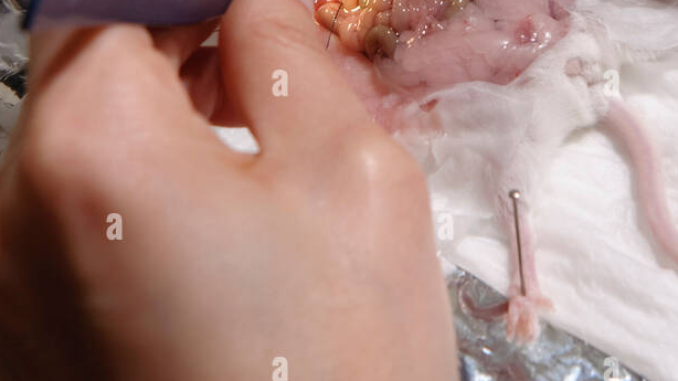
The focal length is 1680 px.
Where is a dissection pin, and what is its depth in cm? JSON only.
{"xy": [519, 239], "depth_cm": 35.1}
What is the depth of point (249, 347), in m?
0.282
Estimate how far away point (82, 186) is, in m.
0.277
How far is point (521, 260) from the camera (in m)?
0.351
